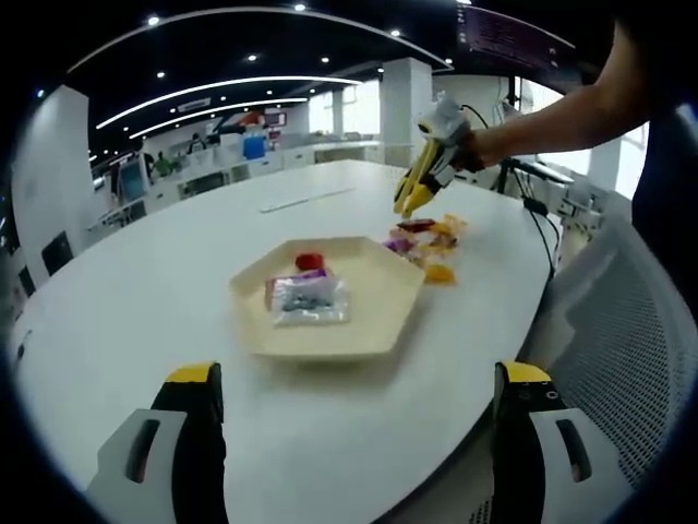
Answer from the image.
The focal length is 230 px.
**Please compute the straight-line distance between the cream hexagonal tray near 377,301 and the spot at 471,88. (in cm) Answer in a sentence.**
Measured in 3D, the distance from the cream hexagonal tray near 377,301 to the spot at 471,88 is 531.2 centimeters.

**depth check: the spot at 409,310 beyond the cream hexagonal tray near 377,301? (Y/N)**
N

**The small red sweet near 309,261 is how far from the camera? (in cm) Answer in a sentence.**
Along the camera's viewing axis, the small red sweet near 309,261 is 30.8 centimeters out.

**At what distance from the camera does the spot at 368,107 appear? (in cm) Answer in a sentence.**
The camera sees the spot at 368,107 at a depth of 459.7 centimeters.

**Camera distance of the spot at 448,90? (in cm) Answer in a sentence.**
As far as I can tell, the spot at 448,90 is 362.9 centimeters from the camera.

